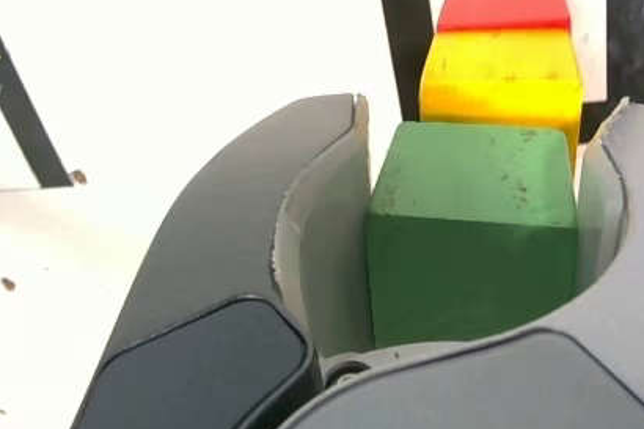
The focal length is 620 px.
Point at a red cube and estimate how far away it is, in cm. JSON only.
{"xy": [504, 11], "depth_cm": 19.4}
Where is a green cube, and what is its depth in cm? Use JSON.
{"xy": [470, 225], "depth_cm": 11.4}
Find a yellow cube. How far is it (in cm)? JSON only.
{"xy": [501, 91], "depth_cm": 15.2}
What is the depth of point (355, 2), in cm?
23.0
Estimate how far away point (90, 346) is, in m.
0.36
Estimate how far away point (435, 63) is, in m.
0.17
